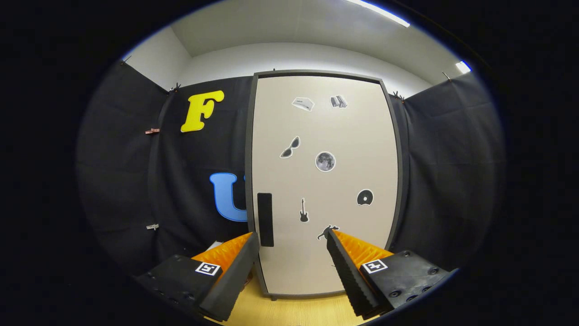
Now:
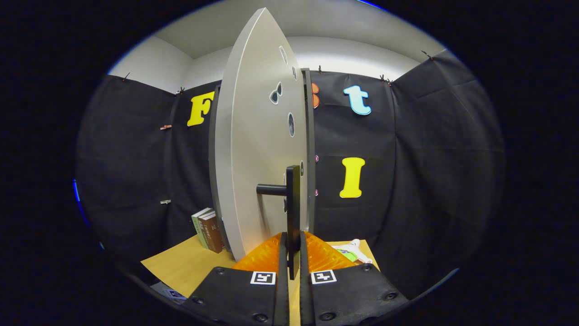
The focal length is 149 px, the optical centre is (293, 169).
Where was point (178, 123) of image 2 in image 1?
[168, 127]
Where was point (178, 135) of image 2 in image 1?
[167, 143]
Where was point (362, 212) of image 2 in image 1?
hidden
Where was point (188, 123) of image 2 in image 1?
[182, 128]
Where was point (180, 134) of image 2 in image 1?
[170, 142]
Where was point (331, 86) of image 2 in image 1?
hidden
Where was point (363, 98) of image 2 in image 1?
hidden
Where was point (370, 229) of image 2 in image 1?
hidden
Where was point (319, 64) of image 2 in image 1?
hidden
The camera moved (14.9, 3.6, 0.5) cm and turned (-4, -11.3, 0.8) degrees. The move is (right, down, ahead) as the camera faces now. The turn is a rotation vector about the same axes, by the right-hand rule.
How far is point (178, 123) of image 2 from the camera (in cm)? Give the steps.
Match in image 1: (168, 127)
Lens distortion: too large to triangulate
Depth by eye ~ 75.8 cm
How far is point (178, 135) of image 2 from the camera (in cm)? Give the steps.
Match in image 1: (167, 143)
Lens distortion: too large to triangulate
Depth by eye ~ 76.0 cm
